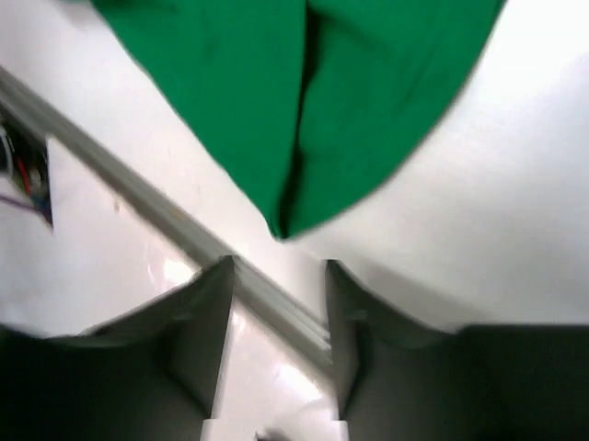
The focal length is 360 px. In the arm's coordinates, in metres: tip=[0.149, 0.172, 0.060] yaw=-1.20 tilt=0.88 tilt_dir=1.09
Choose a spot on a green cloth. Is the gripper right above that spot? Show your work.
Green cloth: pixel (309, 96)
Where the gripper would land: (341, 239)
Gap right in the picture: about -0.018 m
Gap up in the picture: about 0.069 m
Picture right, in the arm's axes = (cos(yaw), sin(yaw)) = (cos(-1.20), sin(-1.20)) = (0.362, -0.932)
Picture up, in the arm's axes = (-sin(yaw), cos(yaw)) = (0.932, 0.362)
Move = gap right * picture right + gap up * picture up = -0.018 * (0.362, -0.932) + 0.069 * (0.932, 0.362) = (0.058, 0.042) m
Goal = tip + move = (0.149, 0.172) + (0.058, 0.042) = (0.207, 0.214) m
Length of the move = sqrt(0.058^2 + 0.042^2) = 0.072 m
Lined up (within 0.02 m)? 0.072 >= 0.02, so no
